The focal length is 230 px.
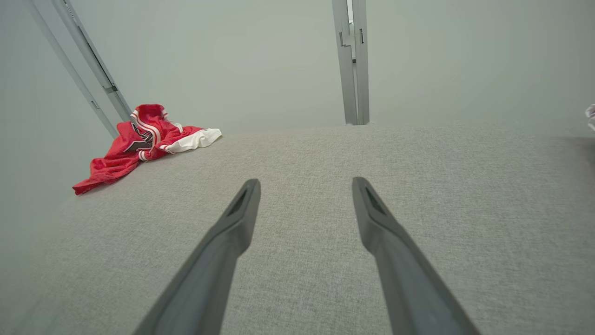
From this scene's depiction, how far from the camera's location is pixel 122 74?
925mm

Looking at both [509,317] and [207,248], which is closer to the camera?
[207,248]

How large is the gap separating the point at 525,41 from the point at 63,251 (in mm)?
949

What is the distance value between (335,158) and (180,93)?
0.81 m

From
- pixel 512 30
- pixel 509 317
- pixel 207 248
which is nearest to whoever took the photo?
pixel 207 248

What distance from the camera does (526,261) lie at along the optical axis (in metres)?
0.16

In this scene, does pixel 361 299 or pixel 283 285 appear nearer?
pixel 361 299

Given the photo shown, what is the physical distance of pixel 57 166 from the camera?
31.72 inches

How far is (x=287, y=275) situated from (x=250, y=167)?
0.20m

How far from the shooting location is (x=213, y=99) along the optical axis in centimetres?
85.7

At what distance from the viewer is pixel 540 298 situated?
0.471 ft

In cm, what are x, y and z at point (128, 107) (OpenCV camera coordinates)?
(-76.5, -26.6, 102.2)

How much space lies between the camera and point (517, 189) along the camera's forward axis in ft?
0.72

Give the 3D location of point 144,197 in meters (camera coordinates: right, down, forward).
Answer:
(-0.240, 0.049, 0.356)

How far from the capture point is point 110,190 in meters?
0.41

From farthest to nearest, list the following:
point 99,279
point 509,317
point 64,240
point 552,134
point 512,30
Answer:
point 512,30 → point 64,240 → point 552,134 → point 99,279 → point 509,317

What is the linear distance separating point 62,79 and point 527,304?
130.4 centimetres

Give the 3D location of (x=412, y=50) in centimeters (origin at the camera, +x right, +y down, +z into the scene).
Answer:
(29.3, -29.5, 57.6)

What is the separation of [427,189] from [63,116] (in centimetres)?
119.2

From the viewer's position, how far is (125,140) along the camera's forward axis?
472 mm

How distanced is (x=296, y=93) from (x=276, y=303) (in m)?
0.66

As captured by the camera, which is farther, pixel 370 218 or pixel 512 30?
pixel 512 30

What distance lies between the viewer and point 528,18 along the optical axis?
46.6cm
